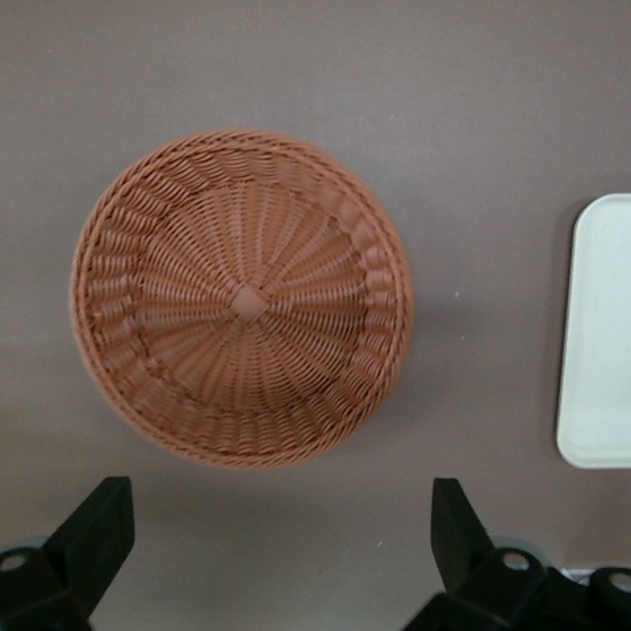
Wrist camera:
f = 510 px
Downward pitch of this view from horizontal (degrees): 79
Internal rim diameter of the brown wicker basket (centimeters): 27.4
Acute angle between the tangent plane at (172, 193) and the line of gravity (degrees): 34
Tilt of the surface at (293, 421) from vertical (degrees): 30
